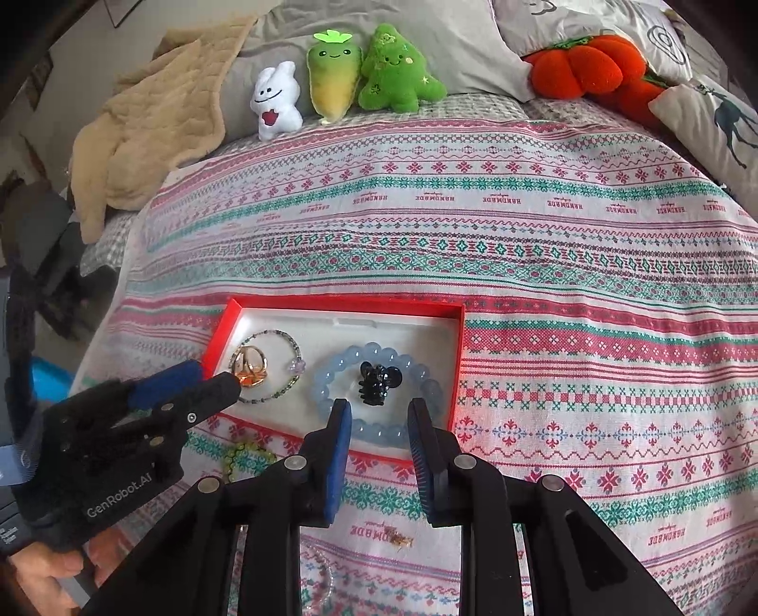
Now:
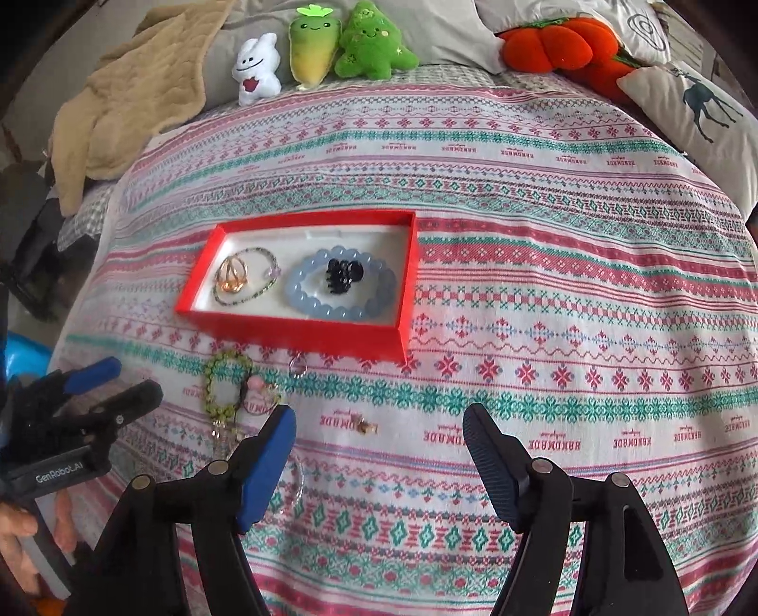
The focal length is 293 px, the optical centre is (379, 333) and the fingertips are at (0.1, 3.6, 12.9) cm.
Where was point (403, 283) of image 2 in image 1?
[451, 393]
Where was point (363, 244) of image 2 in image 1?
[401, 339]
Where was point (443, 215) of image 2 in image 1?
[490, 292]
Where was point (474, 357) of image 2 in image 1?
[521, 468]
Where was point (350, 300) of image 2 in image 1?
[387, 413]
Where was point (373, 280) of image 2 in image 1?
[414, 389]
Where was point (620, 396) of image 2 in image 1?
[662, 492]
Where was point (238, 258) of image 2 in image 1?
[255, 346]
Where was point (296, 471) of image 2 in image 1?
[325, 573]
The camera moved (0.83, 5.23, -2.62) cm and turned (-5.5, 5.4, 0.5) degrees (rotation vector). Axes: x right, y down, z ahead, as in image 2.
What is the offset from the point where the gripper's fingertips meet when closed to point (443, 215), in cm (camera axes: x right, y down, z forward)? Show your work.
Same point in image 1: (490, 292)
Lens distortion: too large to triangulate
Depth ≈ 24.2 cm
Right of the camera ≈ 5.6 cm
Down from the camera ≈ -10.5 cm
From the fingertips = (right, down, depth) - fingertips = (5.6, -10.5, 24.2) - (0.1, 3.6, 12.9) = (5.5, -14.1, 11.3) cm
Is that point where the fingertips would close? no
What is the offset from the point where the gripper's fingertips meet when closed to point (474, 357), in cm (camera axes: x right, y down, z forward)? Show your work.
Same point in image 1: (521, 468)
Lens distortion: too large to triangulate
Depth ≈ 19.6 cm
Right of the camera ≈ 6.6 cm
Down from the camera ≈ 1.7 cm
From the fingertips = (right, down, depth) - fingertips = (6.6, 1.7, 19.6) - (0.1, 3.6, 12.9) = (6.5, -1.9, 6.7) cm
Is that point where the fingertips would close? no
